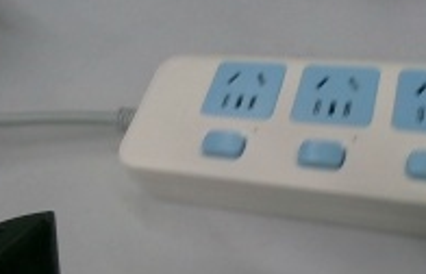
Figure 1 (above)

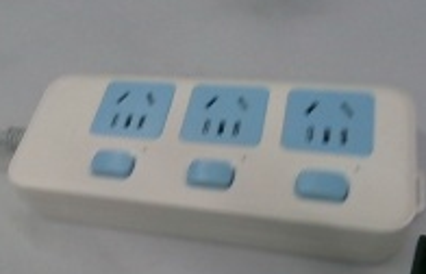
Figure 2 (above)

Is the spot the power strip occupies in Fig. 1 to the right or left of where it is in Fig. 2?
right
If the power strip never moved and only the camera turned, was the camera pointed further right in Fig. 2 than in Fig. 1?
yes
